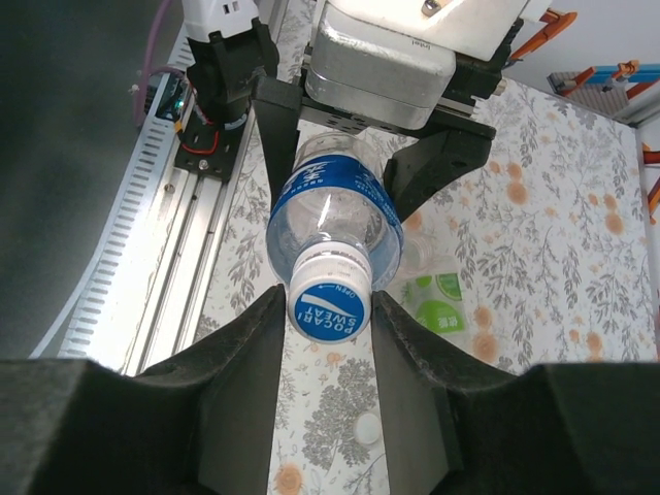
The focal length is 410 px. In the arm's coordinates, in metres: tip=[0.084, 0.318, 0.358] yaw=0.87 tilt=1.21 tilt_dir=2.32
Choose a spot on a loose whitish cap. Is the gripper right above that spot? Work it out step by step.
Loose whitish cap: at (366, 428)
Going straight down, the gripper lands at: (327, 298)
Offset right in the image ~ 0.156 m
Offset up in the image ~ -0.084 m
Image right, in the arm's axes = (cos(yaw), sin(yaw)) = (cos(0.87), sin(0.87)) = (0.645, 0.764)
Image up, in the arm's axes = (-sin(yaw), cos(yaw)) = (-0.764, 0.645)
Move = offset right * image right + offset up * image up = 0.156 * (0.645, 0.764) + (-0.084) * (-0.764, 0.645) = (0.165, 0.065) m
Target = tip + move = (0.084, 0.318) + (0.165, 0.065) = (0.249, 0.383) m
Length of the move = sqrt(0.165**2 + 0.065**2) = 0.177 m
Lined up (within 0.02 m)? 0.177 >= 0.02, so no
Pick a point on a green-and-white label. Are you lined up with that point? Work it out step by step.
Green-and-white label: at (439, 300)
Going straight down, the gripper lands at: (327, 298)
Offset right in the image ~ 0.230 m
Offset up in the image ~ 0.065 m
Image right, in the arm's axes = (cos(yaw), sin(yaw)) = (cos(0.87), sin(0.87)) = (0.645, 0.764)
Image up, in the arm's axes = (-sin(yaw), cos(yaw)) = (-0.764, 0.645)
Move = offset right * image right + offset up * image up = 0.230 * (0.645, 0.764) + 0.065 * (-0.764, 0.645) = (0.099, 0.218) m
Target = tip + move = (0.084, 0.318) + (0.099, 0.218) = (0.183, 0.536) m
Length of the move = sqrt(0.099**2 + 0.218**2) = 0.239 m
Lined up (within 0.02 m)? 0.239 >= 0.02, so no
